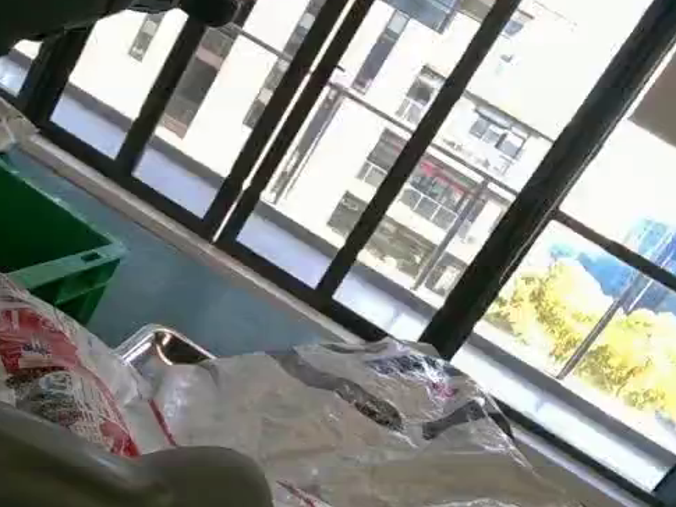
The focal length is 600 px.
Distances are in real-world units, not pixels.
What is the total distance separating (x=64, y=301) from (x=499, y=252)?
2659 mm

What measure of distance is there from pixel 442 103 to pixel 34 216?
2548 mm

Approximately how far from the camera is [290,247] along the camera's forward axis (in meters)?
3.038

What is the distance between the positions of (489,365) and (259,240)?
1278 mm

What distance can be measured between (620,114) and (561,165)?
0.311 metres

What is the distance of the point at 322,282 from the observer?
3029 mm

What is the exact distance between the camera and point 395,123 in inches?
112.10

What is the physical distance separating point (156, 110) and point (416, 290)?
1598 mm

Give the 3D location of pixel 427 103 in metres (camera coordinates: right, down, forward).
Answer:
(0.407, -0.700, 2.808)

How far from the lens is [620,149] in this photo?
269.5cm

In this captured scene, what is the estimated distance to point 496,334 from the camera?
2.944 metres

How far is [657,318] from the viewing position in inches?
111.20

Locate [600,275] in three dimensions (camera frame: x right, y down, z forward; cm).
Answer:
(116.4, 9.2, 281.5)

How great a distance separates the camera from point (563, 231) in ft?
9.191

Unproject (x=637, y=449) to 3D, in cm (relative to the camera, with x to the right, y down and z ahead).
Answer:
(137.1, 90.1, 294.4)

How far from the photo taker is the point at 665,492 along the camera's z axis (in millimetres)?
2928

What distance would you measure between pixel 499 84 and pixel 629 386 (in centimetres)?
150.5

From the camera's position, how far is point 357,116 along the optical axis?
2.868 m
